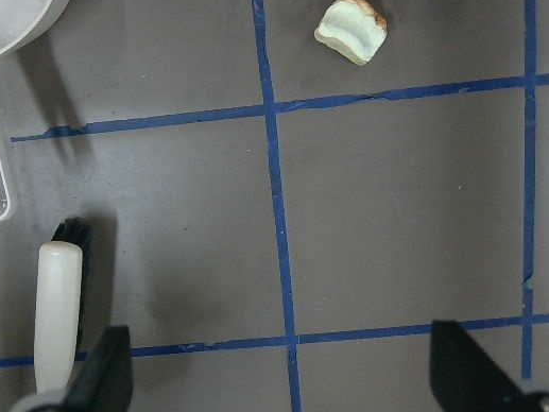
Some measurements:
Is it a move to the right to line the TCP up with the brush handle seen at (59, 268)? no
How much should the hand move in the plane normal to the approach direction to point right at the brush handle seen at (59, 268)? The sideways and vertical offset from the gripper's axis to the brush handle seen at (59, 268) is 0.172 m left and 0.071 m down.
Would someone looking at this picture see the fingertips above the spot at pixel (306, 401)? Yes.
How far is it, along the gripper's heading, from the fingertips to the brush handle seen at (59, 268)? Along where the gripper points, the separation between its tips and the brush handle seen at (59, 268) is 0.270 m.
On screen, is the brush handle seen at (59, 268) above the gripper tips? Yes.
